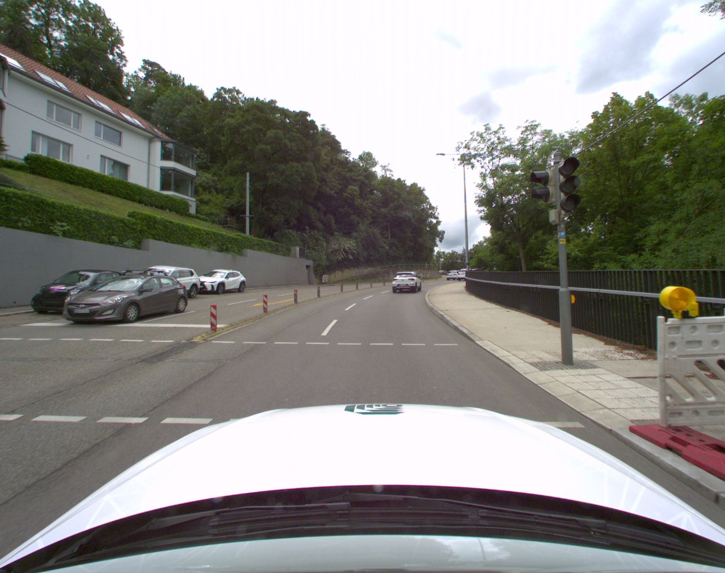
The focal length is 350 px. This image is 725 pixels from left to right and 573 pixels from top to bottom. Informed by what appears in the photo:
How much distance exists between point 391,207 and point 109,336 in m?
53.6

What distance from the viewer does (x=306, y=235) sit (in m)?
45.4

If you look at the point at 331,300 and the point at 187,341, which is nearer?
the point at 187,341

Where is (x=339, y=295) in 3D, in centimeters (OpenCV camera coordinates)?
(-150, 59, 2359)

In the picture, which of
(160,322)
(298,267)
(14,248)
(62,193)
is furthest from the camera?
(298,267)

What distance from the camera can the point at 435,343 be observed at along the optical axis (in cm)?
766

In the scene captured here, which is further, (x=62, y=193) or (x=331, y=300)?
(x=62, y=193)

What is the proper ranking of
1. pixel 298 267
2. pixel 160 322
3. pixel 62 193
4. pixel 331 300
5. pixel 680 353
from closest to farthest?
pixel 680 353
pixel 160 322
pixel 331 300
pixel 62 193
pixel 298 267

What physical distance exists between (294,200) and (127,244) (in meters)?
23.1

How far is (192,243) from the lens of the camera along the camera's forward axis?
2482 centimetres

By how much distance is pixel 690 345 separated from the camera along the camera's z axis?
3.17 meters

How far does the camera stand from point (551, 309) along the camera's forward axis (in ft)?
31.8

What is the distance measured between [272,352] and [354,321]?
15.2 ft

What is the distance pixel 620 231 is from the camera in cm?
1711

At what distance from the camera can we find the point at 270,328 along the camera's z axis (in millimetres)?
9937

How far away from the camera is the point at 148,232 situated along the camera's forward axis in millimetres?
21004

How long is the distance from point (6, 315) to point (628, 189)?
24545 millimetres

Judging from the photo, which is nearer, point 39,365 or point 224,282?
point 39,365

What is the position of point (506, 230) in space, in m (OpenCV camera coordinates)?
(10.10, -3.89, 24.52)

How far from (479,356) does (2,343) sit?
10043 millimetres

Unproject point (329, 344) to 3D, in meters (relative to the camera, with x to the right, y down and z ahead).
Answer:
(-0.68, 1.21, 7.67)

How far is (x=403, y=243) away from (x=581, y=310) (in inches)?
2176

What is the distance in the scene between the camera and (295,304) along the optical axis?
16824 millimetres
